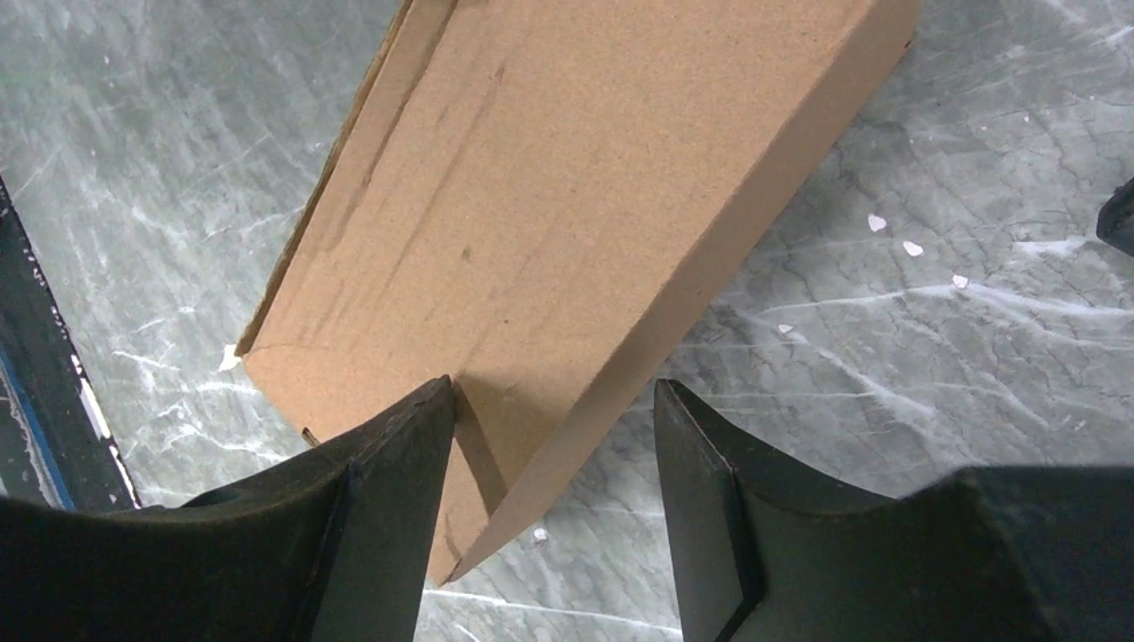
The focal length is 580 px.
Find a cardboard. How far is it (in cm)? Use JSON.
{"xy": [585, 141], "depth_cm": 12.5}
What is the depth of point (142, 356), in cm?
28.3
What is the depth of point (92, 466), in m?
0.314
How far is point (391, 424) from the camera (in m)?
0.106
